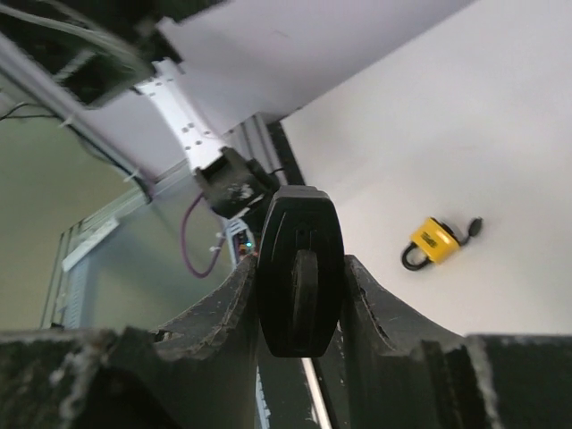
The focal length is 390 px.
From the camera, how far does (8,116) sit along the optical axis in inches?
26.53

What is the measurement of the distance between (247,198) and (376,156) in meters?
0.215

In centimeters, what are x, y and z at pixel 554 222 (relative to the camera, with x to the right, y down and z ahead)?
(29.3, 0.8, 40.3)

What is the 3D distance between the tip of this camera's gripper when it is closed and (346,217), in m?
0.413

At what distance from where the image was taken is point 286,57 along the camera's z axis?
759mm

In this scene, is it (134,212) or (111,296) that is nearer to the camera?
(111,296)

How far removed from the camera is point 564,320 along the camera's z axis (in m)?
0.349

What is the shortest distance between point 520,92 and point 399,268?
30.9 centimetres

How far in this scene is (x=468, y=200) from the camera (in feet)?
1.540

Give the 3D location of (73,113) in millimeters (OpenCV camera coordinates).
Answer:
(-390, -187, 721)

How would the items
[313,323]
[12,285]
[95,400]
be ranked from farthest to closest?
[12,285] → [313,323] → [95,400]

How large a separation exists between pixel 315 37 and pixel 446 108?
312 millimetres

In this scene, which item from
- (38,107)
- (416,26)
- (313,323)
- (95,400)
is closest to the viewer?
(95,400)

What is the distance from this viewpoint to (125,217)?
856 millimetres

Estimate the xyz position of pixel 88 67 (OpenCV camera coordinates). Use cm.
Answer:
(-10.9, -8.1, 21.5)

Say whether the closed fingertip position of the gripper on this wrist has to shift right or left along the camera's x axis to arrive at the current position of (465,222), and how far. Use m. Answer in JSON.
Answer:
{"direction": "right", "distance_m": 0.211}

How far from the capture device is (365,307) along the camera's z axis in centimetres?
9.1

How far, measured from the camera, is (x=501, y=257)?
0.411m

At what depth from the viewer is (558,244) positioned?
1.277 ft

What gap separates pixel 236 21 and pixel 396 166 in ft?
1.305

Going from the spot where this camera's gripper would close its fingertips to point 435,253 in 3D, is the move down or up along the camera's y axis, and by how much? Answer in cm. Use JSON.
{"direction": "down", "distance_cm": 2.6}

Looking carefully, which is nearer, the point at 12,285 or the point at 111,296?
the point at 111,296

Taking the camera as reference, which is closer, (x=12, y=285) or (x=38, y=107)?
(x=38, y=107)

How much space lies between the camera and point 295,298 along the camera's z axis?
115 mm

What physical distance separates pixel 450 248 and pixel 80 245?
770mm

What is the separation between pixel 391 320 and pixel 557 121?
1.713ft

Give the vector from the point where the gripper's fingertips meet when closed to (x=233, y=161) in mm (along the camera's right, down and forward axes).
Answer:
(-75, -89, 368)
